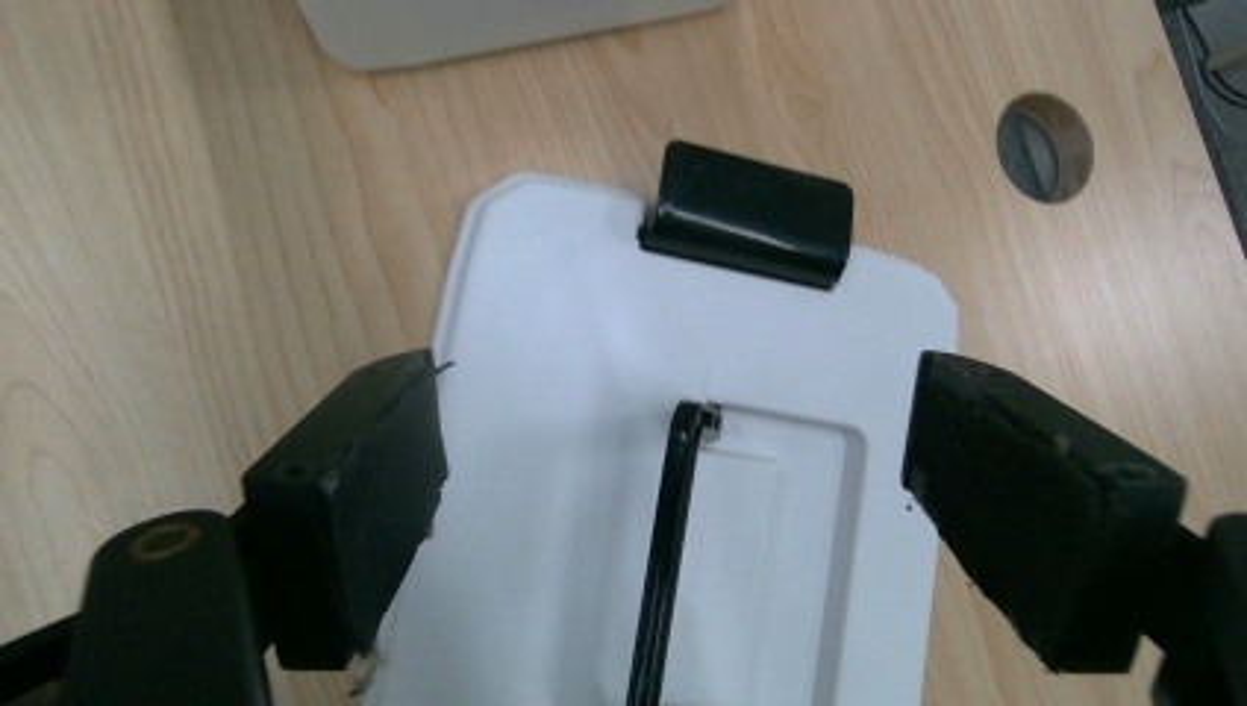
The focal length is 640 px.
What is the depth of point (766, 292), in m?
0.211
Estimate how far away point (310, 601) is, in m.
0.069
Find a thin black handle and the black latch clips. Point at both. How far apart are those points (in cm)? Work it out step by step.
Thin black handle: pixel (669, 569), depth ≈ 17.6 cm
Black latch clips: pixel (751, 216), depth ≈ 20.1 cm
Offset across the image ≈ 10.7 cm
Depth offset = 20.1 − 17.6 = 2.5 cm
Distance = √(offset across the image² + depth offset²) = √(10.7² + 2.5²) = 11.0 cm
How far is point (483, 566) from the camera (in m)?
0.187
